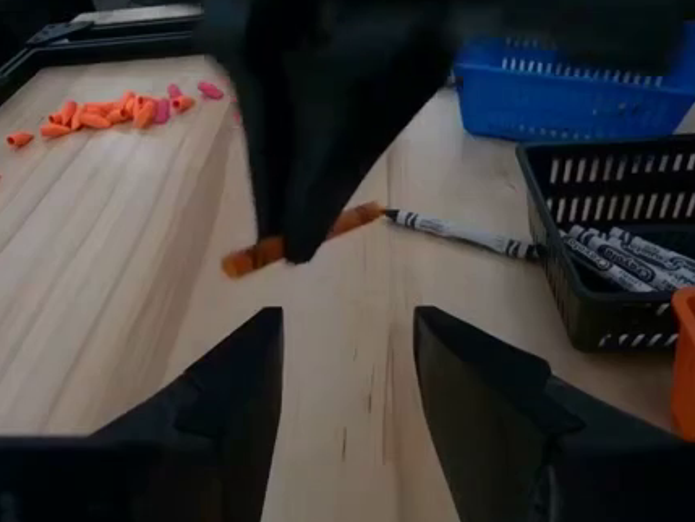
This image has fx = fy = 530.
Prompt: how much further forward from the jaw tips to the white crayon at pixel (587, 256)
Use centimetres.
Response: Still 15.1 centimetres.

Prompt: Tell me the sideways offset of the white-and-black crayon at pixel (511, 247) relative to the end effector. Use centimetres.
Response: From here, 10.1 centimetres to the right.

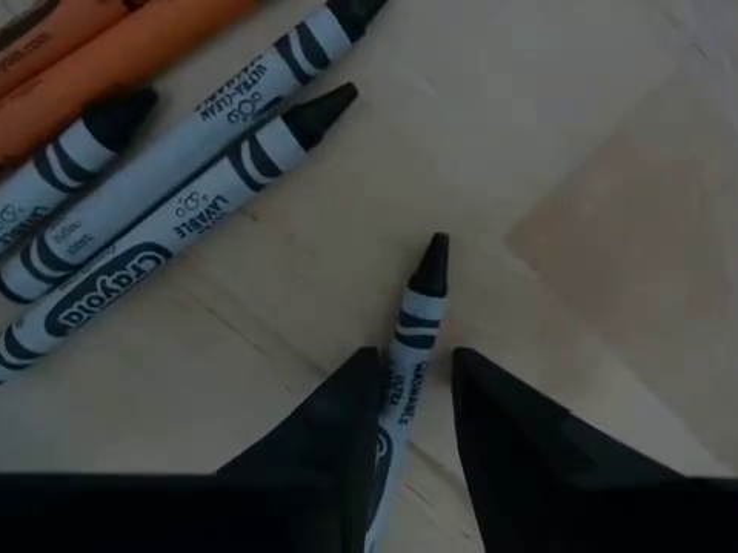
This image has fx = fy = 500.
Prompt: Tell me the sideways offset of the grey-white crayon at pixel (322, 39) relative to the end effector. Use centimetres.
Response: From here, 1.8 centimetres to the left.

